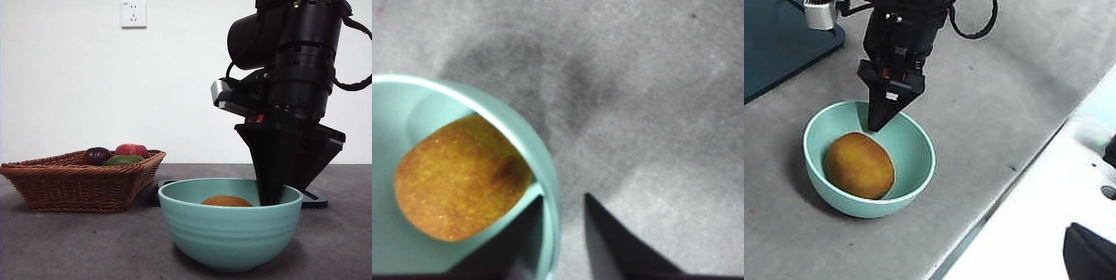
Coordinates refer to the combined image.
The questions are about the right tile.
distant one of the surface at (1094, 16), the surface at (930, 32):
The surface at (1094, 16)
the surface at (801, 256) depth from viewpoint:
46 centimeters
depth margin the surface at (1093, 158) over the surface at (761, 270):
22 centimeters
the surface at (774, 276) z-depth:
44 centimeters
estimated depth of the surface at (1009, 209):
57 centimeters
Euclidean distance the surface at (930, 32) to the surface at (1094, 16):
50 centimeters
